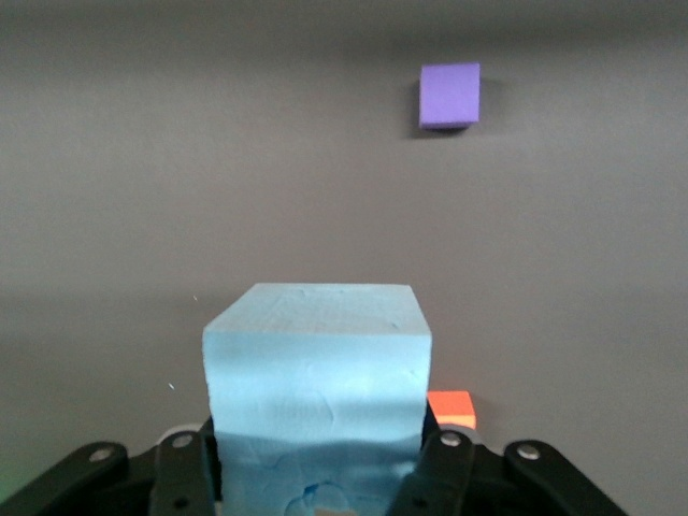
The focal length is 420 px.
Q1. In this picture, how far from the camera is the spot at (x=401, y=341)?
A. 362 millimeters B. 96 millimeters C. 187 millimeters D. 50 millimeters
A1. B

Q2. The purple block near (x=450, y=96) — depth?
A. 244 millimeters B. 448 millimeters
A2. B

Q3. Is the blue block near (x=317, y=376) further back in the scene than the spot at (x=569, y=453)?
A. Yes B. No
A3. B

Q4. From the camera's point of view, is the spot at (x=432, y=255) more than 1000 millimeters away?
A. Yes B. No
A4. B

Q5. How far does the camera sit from the spot at (x=534, y=156)?
A. 1461 millimeters B. 501 millimeters C. 856 millimeters
A5. B

Q6. Depth to the spot at (x=599, y=368), please.
A. 2441 millimeters B. 540 millimeters C. 1148 millimeters D. 5191 millimeters
A6. B

